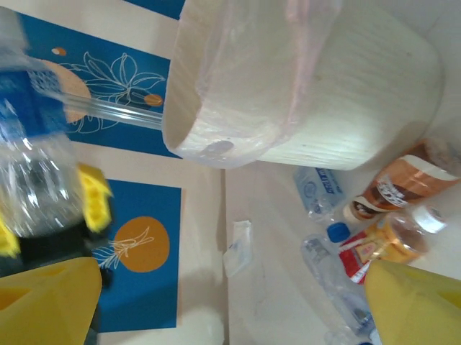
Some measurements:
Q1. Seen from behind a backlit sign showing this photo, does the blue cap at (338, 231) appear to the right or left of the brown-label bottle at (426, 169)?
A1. Right

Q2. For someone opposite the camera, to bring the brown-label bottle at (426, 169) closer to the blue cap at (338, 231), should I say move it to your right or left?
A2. Right

